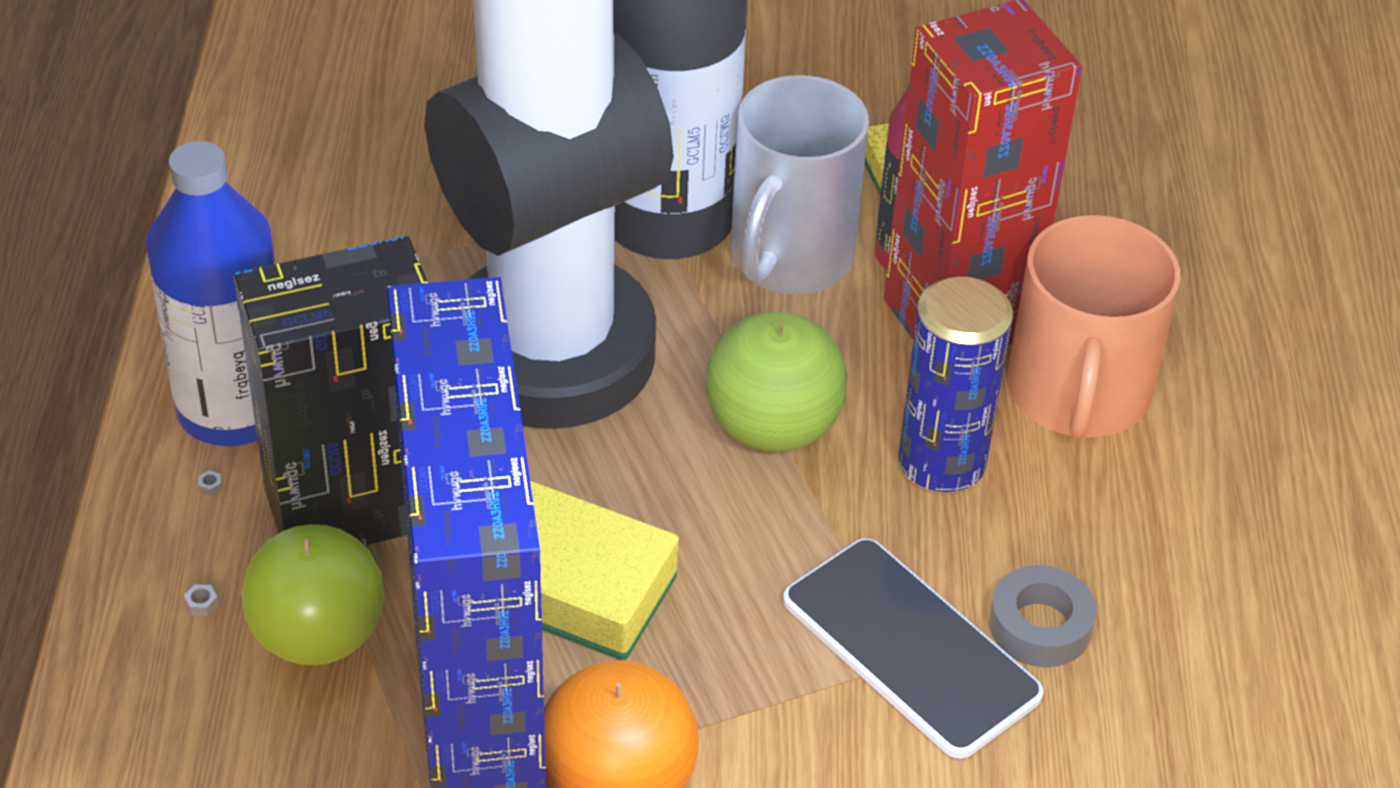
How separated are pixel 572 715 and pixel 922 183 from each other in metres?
0.410

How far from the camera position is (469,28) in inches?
69.34

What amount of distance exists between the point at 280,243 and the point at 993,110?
48.5 centimetres

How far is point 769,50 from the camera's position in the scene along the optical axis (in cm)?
175.5

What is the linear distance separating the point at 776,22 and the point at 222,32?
1.284 feet

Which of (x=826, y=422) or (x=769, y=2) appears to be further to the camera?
(x=769, y=2)

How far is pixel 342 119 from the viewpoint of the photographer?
5.542ft

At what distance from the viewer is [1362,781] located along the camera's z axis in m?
1.341

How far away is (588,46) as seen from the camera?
1331 mm

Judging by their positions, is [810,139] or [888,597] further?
[810,139]

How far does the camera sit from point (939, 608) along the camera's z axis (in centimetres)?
140.2

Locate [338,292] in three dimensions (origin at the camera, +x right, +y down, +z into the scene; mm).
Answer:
(-192, -54, 1322)

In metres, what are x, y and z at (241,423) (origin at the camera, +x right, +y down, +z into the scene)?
(-0.270, 0.017, 1.468)

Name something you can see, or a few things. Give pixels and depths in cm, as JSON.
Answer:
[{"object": "box", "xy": [979, 152], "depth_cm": 142.0}, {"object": "phone", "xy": [913, 647], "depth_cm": 138.2}]

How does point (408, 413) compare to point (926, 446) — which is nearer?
point (408, 413)

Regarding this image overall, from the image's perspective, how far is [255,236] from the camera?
139.3cm

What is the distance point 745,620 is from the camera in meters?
1.402

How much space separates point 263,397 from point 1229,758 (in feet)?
1.824
